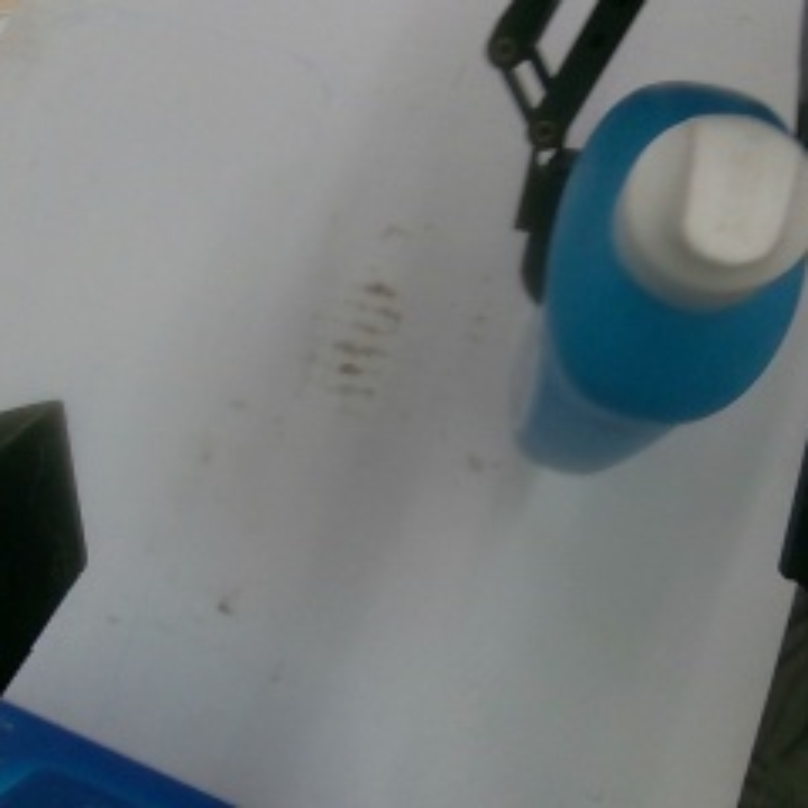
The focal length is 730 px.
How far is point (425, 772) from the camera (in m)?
0.341
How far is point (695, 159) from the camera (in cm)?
12.9
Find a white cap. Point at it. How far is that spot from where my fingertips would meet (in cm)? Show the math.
Where the fingertips would meet: at (423, 446), depth ≈ 11.2 cm
White cap: at (722, 196), depth ≈ 12.7 cm
Forward = object depth - fingertip depth = 12.7 - 11.2 = 1.5 cm
Right of the fingertips ≈ 5.4 cm
Down from the fingertips ≈ -4.3 cm
Straight-line distance = sqrt(forward^2 + right^2 + down^2) = sqrt(1.5^2 + 5.4^2 + (-4.3)^2) = 7.1 cm
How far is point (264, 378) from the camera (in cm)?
37.9
